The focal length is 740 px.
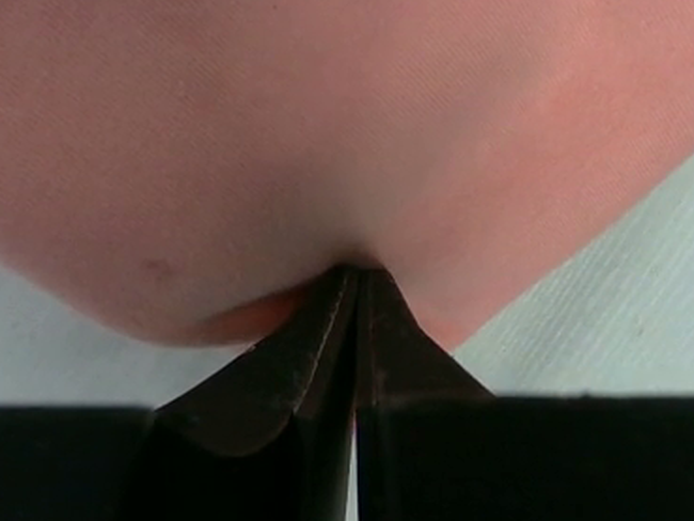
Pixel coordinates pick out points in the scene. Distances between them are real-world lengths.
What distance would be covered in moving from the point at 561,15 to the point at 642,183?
0.05m

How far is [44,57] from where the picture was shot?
11.4cm

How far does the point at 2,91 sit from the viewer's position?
0.12 m

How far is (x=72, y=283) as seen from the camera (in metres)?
0.14

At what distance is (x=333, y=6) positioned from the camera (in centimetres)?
11.9

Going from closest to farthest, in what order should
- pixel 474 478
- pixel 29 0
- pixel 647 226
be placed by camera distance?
pixel 474 478
pixel 29 0
pixel 647 226

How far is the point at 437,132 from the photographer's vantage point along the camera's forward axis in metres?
0.14

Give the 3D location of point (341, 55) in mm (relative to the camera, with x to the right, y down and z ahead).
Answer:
(-1, -35, 124)

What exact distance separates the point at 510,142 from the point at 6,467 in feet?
0.40

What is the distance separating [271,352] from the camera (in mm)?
98

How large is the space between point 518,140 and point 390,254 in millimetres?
34

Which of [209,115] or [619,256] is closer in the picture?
[209,115]

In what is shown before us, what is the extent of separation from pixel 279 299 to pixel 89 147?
0.152 ft

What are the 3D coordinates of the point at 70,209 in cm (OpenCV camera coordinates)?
(-4.7, -0.9, 12.6)

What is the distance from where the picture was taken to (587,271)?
17.0cm

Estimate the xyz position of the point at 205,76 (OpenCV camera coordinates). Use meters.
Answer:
(-0.023, -0.031, 0.121)

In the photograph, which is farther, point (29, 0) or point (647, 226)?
point (647, 226)

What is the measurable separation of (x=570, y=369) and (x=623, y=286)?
2.5cm

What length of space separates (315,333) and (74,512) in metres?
0.07

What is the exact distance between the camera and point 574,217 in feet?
0.52

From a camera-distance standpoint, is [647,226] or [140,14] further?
[647,226]

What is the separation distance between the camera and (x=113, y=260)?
13.3 cm

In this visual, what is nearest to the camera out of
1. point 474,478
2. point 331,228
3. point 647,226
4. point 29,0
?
point 474,478
